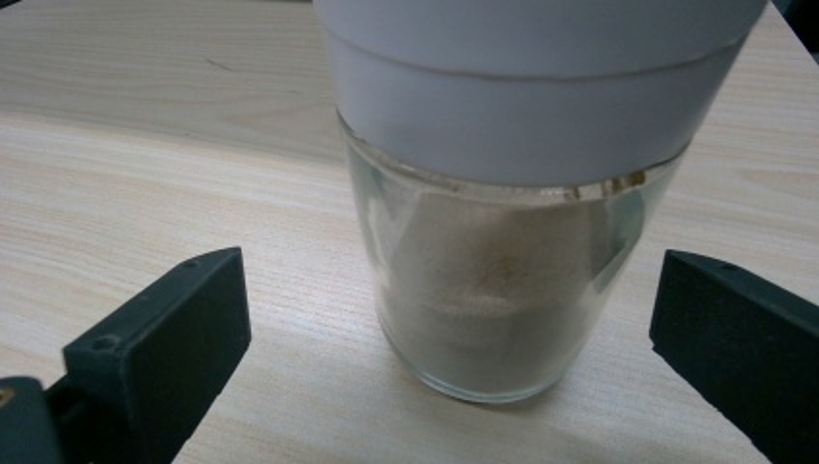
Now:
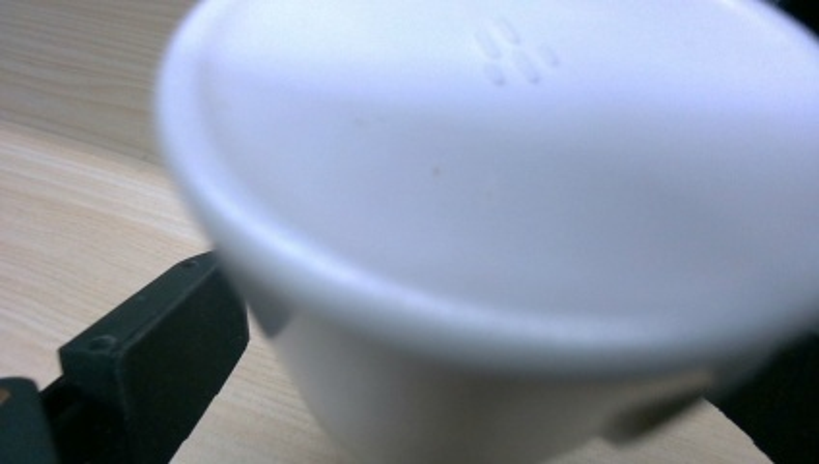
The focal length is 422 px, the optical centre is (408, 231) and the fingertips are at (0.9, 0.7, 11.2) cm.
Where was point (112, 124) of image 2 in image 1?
[158, 113]
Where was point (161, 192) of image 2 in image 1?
[202, 160]
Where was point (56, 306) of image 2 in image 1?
[106, 256]
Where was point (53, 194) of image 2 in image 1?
[103, 169]
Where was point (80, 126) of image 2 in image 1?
[128, 117]
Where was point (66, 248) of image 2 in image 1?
[115, 210]
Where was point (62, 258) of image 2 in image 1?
[111, 218]
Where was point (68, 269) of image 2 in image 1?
[116, 227]
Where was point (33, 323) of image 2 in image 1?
[84, 272]
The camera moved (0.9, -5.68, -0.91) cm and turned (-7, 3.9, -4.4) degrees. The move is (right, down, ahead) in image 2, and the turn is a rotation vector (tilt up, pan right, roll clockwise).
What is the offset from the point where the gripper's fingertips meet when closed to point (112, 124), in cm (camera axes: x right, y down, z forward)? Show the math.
In image 1: (158, 113)
Lens distortion: small
With the camera's turn undone = (158, 113) rotated by (7, -3.9, 4.4) degrees = (117, 26)
Parallax in y = 26 - 124 = -98 px
Pixels from centre = 26 - 231 = -205 px
Depth = (focal length * move down - pixels from centre * move ahead) / parallax = (422 * (-5.68) - (-205) * (-0.91)) / (-98) = (-2396.96 - 186.55) / (-98) = -2583.51 / (-98) = 26.4 cm
Right of the camera ≈ -18.7 cm
Down from the camera ≈ -6.8 cm
From the fingertips = (right, down, depth) - fingertips = (-18.7, -6.8, 26.4) - (0.9, 0.7, 11.2) = (-19.6, -7.5, 15.2) cm
Is that point where the fingertips would close? no
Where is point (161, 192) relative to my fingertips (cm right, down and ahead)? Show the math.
In image 1: (202, 160)
Lens distortion: small
With the camera's turn undone = (202, 160) rotated by (7, -3.9, 4.4) degrees = (166, 84)
Parallax in y = 84 - 192 = -108 px
Pixels from centre = 84 - 231 = -147 px
Depth = (focal length * move down - pixels from centre * move ahead) / parallax = (422 * (-5.68) - (-147) * (-0.91)) / (-108) = (-2396.96 - 133.77) / (-108) = -2530.73 / (-108) = 23.4 cm
Right of the camera ≈ -13.9 cm
Down from the camera ≈ -2.2 cm
From the fingertips = (right, down, depth) - fingertips = (-13.9, -2.2, 23.4) - (0.9, 0.7, 11.2) = (-14.8, -2.9, 12.2) cm
Is that point where the fingertips would close? no
